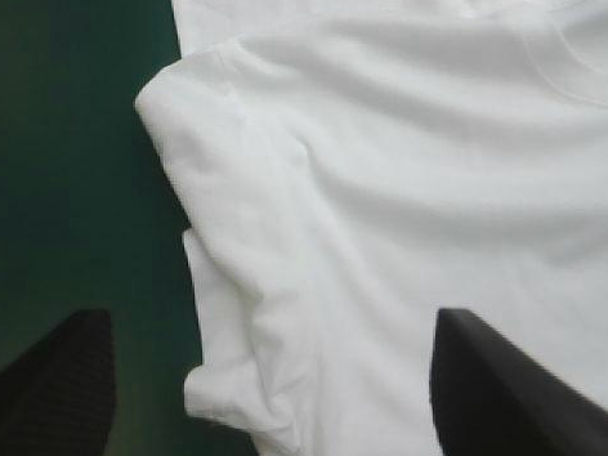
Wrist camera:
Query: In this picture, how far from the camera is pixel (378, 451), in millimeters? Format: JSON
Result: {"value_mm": 340}
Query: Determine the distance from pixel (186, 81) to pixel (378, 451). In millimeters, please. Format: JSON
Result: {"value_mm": 224}
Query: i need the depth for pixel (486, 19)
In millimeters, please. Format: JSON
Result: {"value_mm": 367}
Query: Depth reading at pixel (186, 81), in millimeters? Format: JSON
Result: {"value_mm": 356}
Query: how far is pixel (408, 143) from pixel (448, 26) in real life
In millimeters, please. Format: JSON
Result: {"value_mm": 73}
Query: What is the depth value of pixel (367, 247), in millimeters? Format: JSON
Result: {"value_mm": 356}
